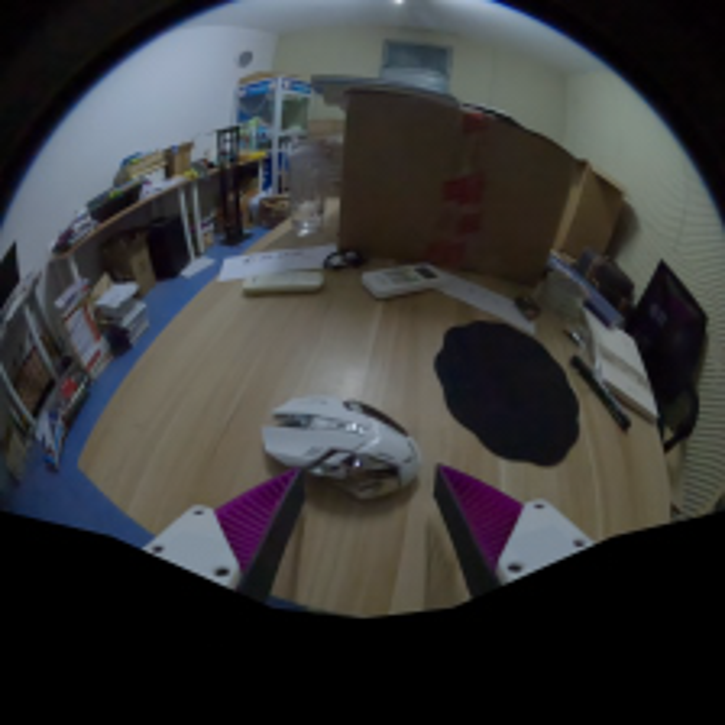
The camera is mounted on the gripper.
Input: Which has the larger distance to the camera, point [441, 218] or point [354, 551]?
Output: Point [441, 218]
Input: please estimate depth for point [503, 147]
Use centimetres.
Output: 30.7 cm
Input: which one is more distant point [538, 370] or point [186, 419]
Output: Point [538, 370]
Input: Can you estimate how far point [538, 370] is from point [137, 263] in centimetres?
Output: 227.2 cm
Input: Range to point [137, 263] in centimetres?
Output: 143.1 cm
